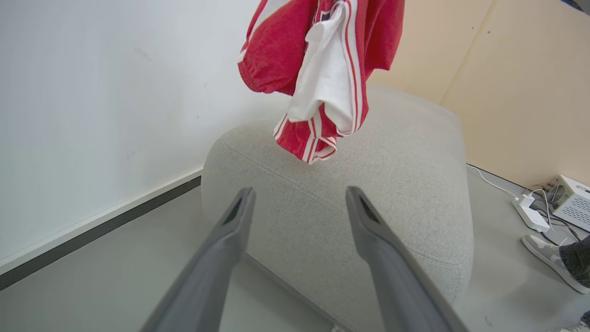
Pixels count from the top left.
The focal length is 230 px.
Looking through the camera, the clothing at (323,69) is about 24.9 cm away.
Point (76,139) has a depth from the camera of 44.5 cm.
The distance from the camera to point (263,245) is 46.3 cm.
The front-to-back separation from point (345,305) back to point (162,227) is 23.6 cm.
The estimated distance from point (100,131) to the clothing at (323,69) is 51.3 cm.
The distance between the lens and point (147,214) is 66.7 cm.
